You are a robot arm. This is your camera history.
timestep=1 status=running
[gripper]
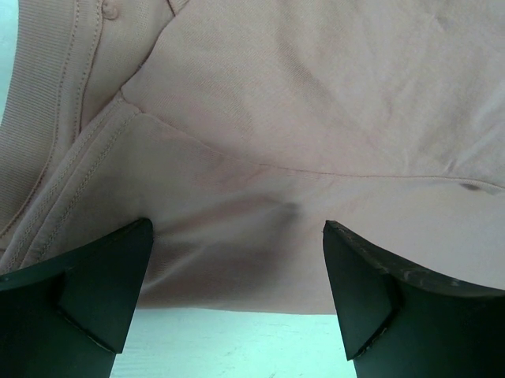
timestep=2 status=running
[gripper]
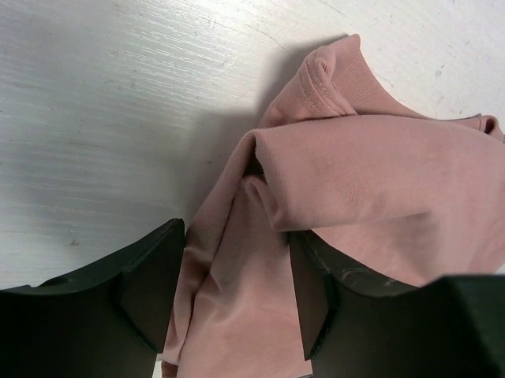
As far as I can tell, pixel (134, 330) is 87 mm from the camera.
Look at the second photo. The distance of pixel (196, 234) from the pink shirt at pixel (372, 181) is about 81 mm.
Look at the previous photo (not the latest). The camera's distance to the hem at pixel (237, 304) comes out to 189 mm.
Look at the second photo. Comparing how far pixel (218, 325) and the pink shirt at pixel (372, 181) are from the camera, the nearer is the pink shirt at pixel (372, 181).
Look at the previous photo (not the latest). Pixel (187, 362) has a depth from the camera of 197 mm.
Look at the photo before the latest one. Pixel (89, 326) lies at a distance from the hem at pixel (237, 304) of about 109 mm.
